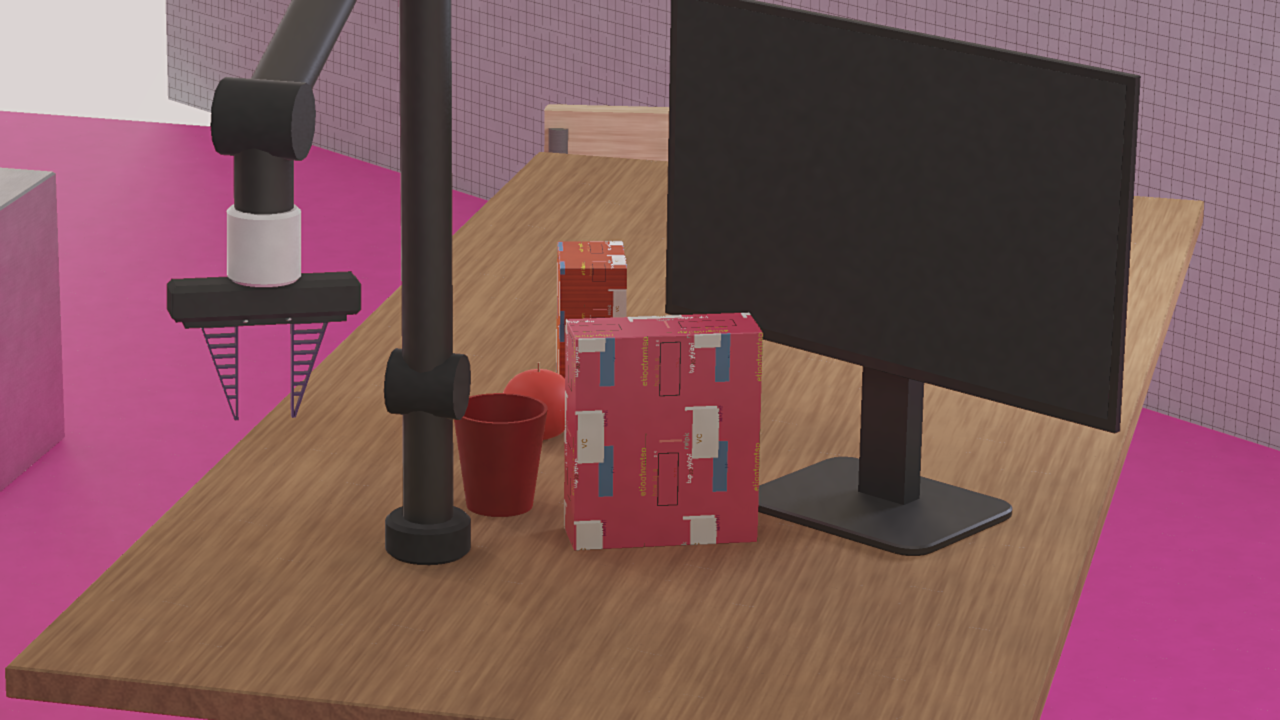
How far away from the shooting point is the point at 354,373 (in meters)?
3.917

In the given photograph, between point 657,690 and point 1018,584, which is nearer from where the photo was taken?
point 657,690

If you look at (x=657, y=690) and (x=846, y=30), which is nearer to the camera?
(x=657, y=690)

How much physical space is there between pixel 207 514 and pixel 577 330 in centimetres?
40.8

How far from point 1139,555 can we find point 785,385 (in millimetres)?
2183

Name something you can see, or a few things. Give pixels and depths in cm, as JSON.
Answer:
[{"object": "monitor", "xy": [902, 235], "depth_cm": 344.2}, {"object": "cup", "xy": [500, 452], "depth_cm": 347.9}]

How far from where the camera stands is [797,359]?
3.987 meters

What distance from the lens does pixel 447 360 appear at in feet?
10.978

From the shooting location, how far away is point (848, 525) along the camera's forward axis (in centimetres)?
347.2

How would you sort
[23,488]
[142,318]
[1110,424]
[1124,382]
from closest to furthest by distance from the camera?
[1110,424]
[1124,382]
[23,488]
[142,318]

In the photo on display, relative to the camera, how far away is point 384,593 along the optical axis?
3317 mm

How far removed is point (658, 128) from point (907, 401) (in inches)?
70.38

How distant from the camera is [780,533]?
11.410 ft

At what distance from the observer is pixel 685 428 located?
11.180ft

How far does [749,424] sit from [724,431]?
24 mm

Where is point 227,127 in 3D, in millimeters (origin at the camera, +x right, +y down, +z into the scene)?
(-314, -177, 2828)

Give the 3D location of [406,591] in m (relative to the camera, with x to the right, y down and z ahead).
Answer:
(-0.209, 0.207, 3.322)

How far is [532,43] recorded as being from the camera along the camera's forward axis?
25.379 feet
